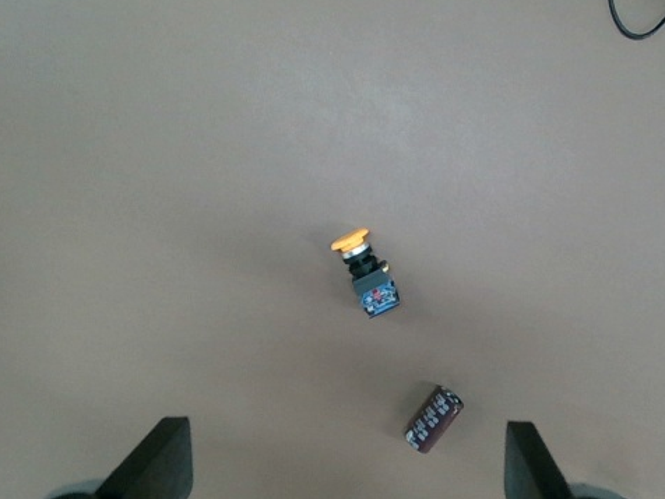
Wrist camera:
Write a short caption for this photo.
Small electronic parts on a plain surface
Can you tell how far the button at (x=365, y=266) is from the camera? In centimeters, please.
Measured from the camera, the button at (x=365, y=266) is 50.9 cm away.
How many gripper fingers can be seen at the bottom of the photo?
There are two gripper fingers.
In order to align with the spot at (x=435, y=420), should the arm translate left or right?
The lateral correction needed for the spot at (x=435, y=420) is to the right.
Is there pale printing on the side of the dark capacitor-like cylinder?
Yes, there is.
